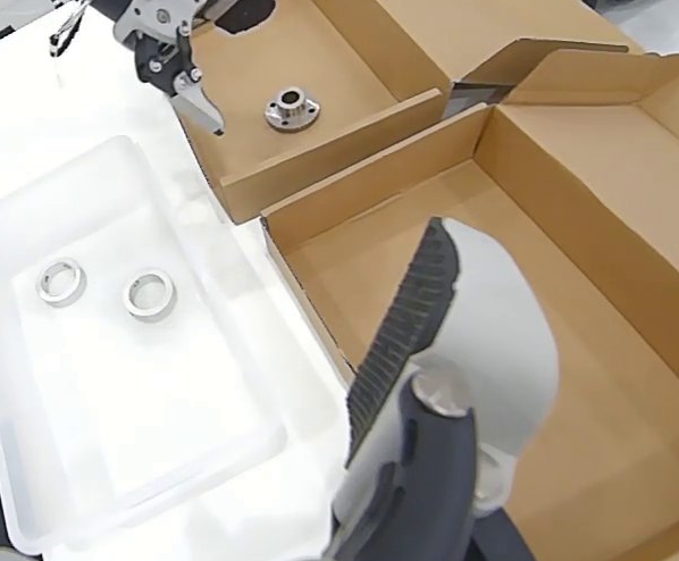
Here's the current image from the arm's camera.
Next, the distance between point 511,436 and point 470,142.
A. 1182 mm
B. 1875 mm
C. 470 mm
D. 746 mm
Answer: C
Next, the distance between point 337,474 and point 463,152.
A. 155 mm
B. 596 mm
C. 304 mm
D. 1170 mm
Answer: C
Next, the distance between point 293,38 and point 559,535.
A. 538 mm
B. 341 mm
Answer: A
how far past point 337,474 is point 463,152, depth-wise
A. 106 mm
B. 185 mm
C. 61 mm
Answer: A
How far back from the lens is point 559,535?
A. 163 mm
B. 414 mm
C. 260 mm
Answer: B
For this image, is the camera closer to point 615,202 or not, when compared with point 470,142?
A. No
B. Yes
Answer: B
